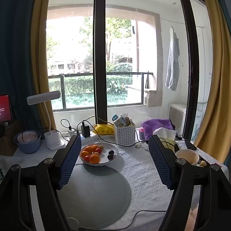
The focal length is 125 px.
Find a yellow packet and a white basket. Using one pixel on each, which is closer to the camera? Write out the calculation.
Yellow packet: pixel (104, 129), depth ≈ 71.1 cm
White basket: pixel (124, 131), depth ≈ 60.2 cm
Comparison: 60.2 < 71.1
Answer: white basket
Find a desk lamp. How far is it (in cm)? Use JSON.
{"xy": [54, 139], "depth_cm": 60.8}
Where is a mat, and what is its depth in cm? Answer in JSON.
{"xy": [94, 191], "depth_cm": 33.5}
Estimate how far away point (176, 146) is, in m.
0.52
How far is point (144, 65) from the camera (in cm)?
218.2
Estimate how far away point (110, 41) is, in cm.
173.6
